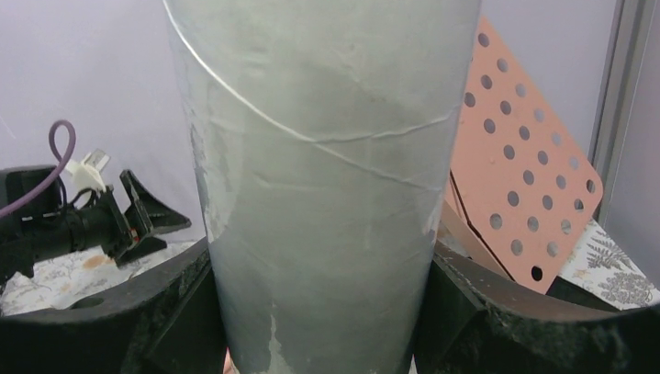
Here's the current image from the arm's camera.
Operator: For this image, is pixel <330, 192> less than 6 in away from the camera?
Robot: Yes
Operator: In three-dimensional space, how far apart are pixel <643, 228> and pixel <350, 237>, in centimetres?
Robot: 63.9 cm
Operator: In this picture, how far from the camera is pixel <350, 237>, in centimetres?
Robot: 7.5 cm
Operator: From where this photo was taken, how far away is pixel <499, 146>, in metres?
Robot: 0.509 m
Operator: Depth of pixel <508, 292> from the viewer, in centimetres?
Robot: 8.2 cm
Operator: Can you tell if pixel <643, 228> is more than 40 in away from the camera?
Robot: No
